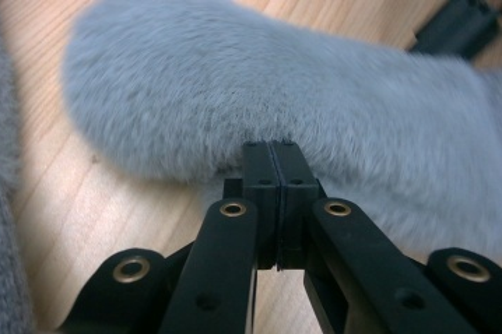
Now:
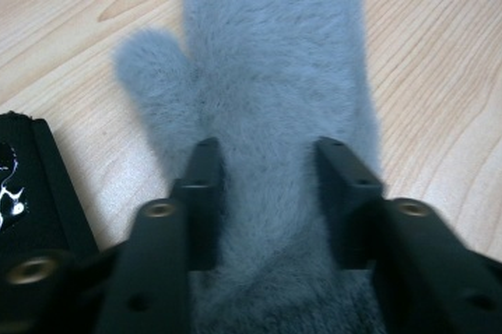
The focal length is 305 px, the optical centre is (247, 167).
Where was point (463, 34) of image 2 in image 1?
out of view
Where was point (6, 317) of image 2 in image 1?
on the gripper
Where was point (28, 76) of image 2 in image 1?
out of view
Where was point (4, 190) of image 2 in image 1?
out of view
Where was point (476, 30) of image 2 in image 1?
out of view
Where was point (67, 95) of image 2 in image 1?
out of view
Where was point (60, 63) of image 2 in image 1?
out of view
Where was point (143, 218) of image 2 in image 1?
on the gripper
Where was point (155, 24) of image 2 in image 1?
out of view
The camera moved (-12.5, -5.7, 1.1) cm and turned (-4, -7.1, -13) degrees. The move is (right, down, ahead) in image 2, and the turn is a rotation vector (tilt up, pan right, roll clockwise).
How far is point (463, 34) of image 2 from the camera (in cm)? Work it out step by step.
Same point in image 1: out of view, so can't triangulate
Estimated depth ≈ 15.9 cm
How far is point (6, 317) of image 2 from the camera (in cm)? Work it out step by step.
Same point in image 1: it moves with the camera, so can't triangulate
Estimated depth ≈ 4.7 cm
